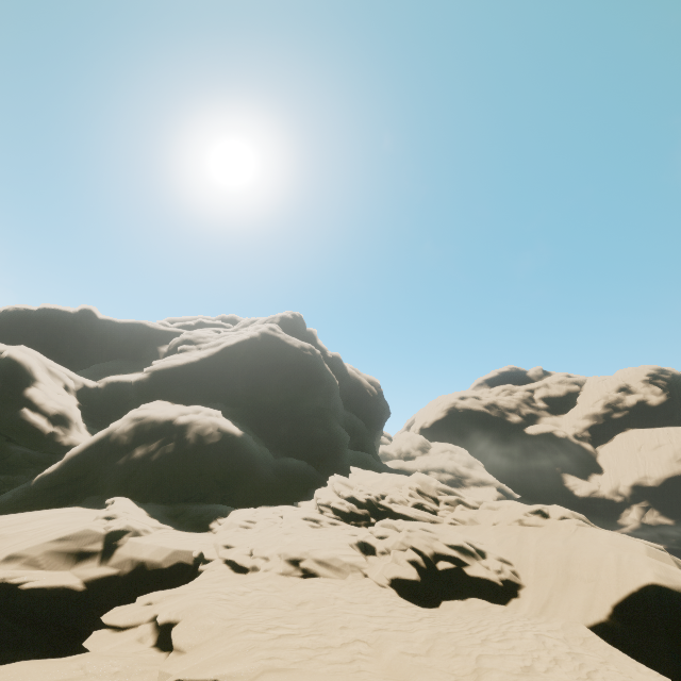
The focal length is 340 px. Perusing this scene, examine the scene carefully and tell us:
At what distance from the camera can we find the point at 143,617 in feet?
25.3

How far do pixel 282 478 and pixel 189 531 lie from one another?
1202cm

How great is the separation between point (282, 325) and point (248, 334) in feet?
40.8

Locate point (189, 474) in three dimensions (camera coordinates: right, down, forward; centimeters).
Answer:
(-993, 881, 2245)

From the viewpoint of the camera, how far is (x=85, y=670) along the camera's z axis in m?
5.14

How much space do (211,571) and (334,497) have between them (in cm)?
847

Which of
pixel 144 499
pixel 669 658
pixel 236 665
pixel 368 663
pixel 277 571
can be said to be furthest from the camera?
pixel 144 499

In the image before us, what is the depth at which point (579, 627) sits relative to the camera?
305 inches

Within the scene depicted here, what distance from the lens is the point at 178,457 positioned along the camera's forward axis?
72.6ft

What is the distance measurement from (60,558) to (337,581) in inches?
440

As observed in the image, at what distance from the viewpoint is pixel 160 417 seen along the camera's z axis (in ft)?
81.7

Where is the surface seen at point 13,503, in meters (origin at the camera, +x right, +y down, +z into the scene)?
(-17.97, 8.97, 18.70)

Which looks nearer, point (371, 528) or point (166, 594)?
point (166, 594)

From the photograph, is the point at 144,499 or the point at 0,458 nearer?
the point at 144,499

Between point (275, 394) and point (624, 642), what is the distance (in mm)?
34947

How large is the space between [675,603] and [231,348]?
128ft

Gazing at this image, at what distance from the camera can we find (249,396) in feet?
126

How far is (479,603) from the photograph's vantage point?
1006cm

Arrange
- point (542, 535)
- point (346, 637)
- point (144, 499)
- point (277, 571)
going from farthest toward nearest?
point (144, 499)
point (542, 535)
point (277, 571)
point (346, 637)

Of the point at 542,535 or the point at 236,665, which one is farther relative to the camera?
the point at 542,535

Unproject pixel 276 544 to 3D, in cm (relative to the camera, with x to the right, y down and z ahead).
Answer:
(-247, 782, 1306)

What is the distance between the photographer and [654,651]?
25.3 feet

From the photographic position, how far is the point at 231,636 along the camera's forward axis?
235 inches
